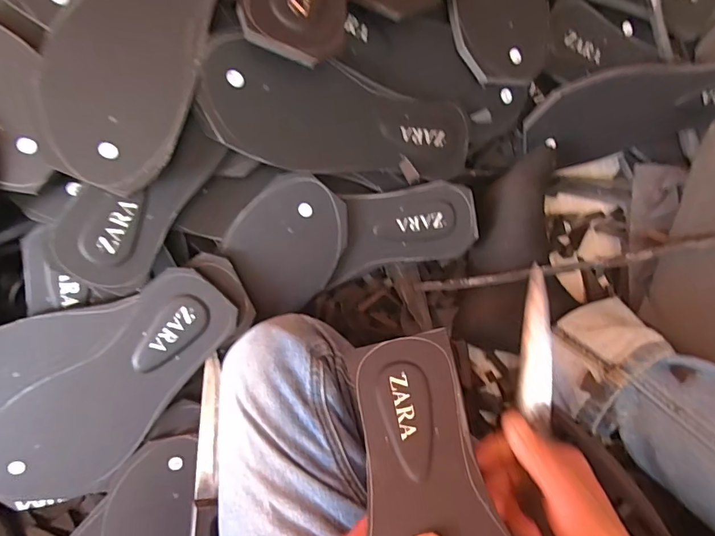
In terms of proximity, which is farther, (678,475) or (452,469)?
(678,475)

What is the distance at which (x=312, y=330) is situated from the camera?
0.379 meters

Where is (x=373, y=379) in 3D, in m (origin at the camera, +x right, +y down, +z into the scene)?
(0.012, 0.085, 0.334)

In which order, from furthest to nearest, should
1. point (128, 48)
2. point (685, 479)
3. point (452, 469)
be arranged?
point (685, 479) > point (128, 48) > point (452, 469)

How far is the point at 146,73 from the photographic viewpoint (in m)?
0.336

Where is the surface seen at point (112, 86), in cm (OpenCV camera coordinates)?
(-18.4, -13.7, 33.2)

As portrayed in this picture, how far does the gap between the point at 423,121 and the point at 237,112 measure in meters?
0.172

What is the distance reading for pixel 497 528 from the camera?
0.891 feet

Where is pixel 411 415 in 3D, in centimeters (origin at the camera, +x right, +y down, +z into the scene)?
(3.9, 10.6, 31.6)

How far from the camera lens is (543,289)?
31.5 centimetres

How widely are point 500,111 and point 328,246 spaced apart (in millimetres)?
227

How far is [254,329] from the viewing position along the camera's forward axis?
37.8cm

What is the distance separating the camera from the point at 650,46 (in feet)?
1.558

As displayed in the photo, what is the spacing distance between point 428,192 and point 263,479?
0.290m

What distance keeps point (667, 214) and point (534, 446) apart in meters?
0.305

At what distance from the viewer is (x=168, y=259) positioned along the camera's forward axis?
0.410 meters

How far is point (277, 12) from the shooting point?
0.321m

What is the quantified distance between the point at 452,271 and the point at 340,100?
225 millimetres

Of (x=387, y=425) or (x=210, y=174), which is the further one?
(x=210, y=174)

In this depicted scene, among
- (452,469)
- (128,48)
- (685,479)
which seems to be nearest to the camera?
(452,469)

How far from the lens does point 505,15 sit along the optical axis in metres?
0.424

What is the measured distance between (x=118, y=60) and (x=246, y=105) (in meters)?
0.096
